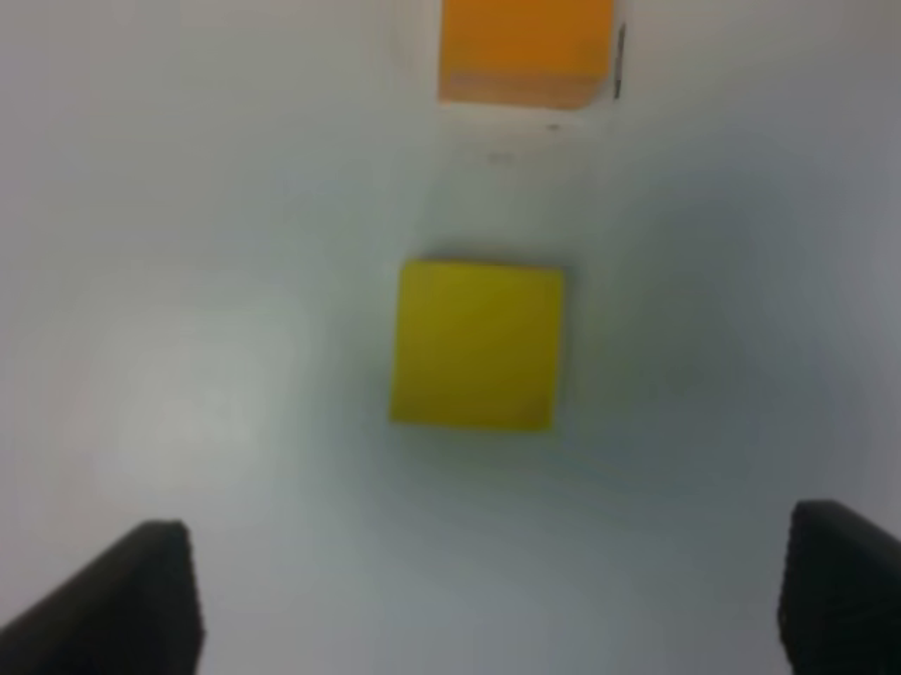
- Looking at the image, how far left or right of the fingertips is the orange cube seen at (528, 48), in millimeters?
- Right 14 mm.
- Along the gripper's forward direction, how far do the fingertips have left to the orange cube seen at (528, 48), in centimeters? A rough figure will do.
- ~11 cm.
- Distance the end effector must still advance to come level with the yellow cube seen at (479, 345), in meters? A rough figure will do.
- ~0.09 m.
